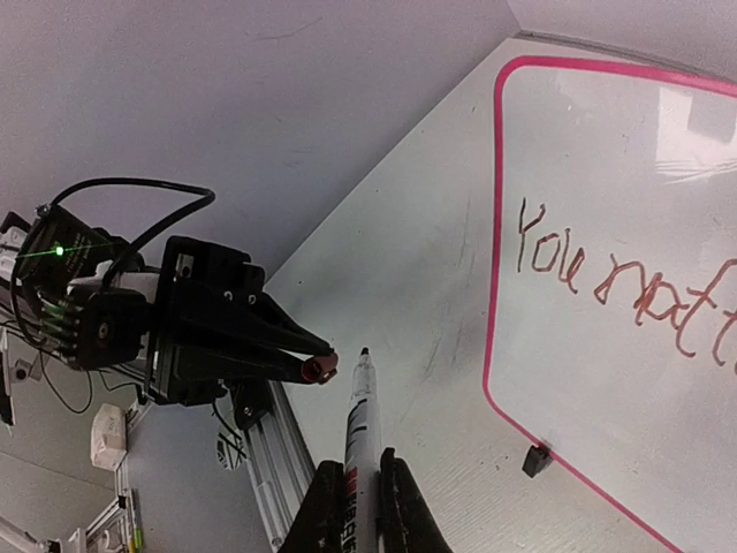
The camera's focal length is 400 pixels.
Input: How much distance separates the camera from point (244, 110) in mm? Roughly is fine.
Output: 561 millimeters or so.
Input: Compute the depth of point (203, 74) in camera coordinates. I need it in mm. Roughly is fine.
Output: Around 505 millimeters.
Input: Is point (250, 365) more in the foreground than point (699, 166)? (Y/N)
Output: N
